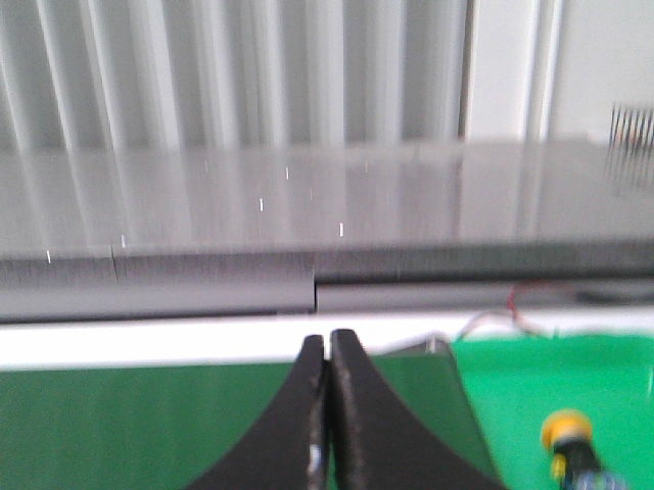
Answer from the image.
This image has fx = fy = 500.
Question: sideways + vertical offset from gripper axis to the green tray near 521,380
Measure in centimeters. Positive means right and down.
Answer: +18.5, +23.4

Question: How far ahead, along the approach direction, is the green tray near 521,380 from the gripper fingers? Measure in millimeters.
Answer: 312

